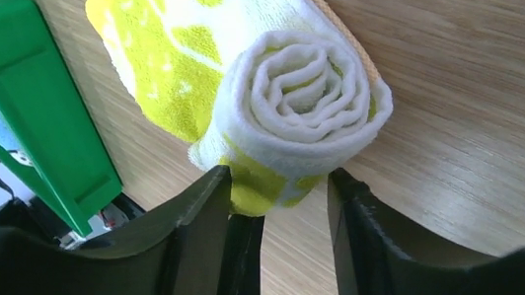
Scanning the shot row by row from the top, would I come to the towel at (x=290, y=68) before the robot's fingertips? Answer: Yes.
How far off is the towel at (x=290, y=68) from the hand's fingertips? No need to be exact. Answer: 5 cm.
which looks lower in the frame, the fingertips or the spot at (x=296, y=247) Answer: The spot at (x=296, y=247).
